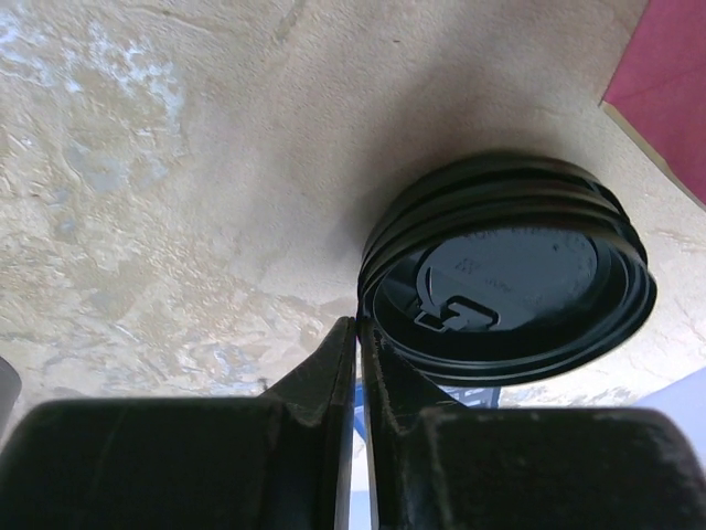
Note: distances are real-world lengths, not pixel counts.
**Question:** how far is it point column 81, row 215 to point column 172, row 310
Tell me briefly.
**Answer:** Somewhere around 2.2 in.

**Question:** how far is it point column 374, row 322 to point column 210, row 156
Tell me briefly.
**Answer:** Somewhere around 2.8 in.

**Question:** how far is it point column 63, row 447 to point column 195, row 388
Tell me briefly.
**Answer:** Somewhere around 8.2 in.

